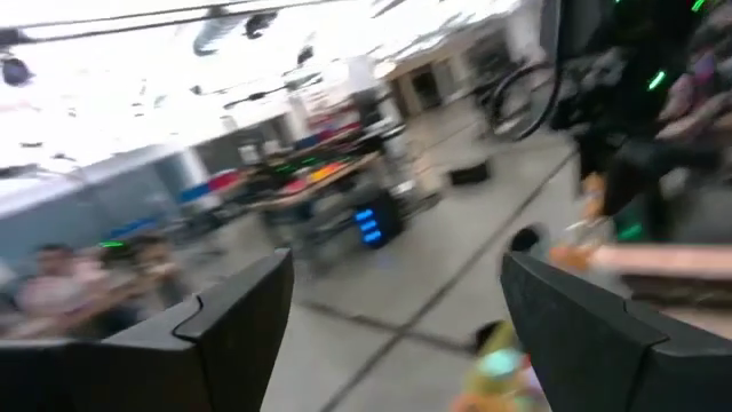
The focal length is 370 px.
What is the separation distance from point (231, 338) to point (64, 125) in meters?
4.849

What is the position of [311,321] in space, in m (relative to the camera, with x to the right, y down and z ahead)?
(-0.454, 0.896, 2.980)

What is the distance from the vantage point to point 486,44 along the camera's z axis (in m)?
5.018

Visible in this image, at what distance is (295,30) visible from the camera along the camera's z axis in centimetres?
477.8

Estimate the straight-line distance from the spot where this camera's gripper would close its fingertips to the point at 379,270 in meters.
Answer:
3.301

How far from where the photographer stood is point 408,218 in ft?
14.166

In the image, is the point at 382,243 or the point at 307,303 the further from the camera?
the point at 382,243

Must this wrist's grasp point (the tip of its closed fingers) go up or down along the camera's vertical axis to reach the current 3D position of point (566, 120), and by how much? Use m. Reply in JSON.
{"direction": "up", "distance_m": 0.097}

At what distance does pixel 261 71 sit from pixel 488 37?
3.079 m

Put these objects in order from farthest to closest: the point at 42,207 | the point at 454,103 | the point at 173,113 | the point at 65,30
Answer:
1. the point at 454,103
2. the point at 173,113
3. the point at 65,30
4. the point at 42,207

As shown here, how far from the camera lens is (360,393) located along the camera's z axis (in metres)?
1.960

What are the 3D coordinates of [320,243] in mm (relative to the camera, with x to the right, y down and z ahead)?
(-508, 361, 3991)

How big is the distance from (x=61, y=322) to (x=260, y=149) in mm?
2945

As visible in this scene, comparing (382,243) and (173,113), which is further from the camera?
(173,113)

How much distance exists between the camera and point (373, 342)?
234.8cm

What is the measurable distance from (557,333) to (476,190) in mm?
4388

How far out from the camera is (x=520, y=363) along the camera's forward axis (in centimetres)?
49.1

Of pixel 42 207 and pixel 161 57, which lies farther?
pixel 161 57

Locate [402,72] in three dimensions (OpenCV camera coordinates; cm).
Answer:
(46.5, -187.7, 507.6)

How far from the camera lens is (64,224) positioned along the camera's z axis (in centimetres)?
319.7

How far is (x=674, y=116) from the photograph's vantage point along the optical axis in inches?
12.17

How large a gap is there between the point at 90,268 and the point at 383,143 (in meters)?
3.097

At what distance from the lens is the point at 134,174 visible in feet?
13.547

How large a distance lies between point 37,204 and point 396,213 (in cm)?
320.7

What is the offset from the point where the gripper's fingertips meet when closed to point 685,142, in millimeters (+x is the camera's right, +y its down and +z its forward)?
(224, -69, 161)

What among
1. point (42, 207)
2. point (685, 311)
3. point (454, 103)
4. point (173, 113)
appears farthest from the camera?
point (454, 103)

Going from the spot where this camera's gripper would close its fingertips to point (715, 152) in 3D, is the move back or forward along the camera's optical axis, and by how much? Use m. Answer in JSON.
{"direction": "forward", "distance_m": 0.158}
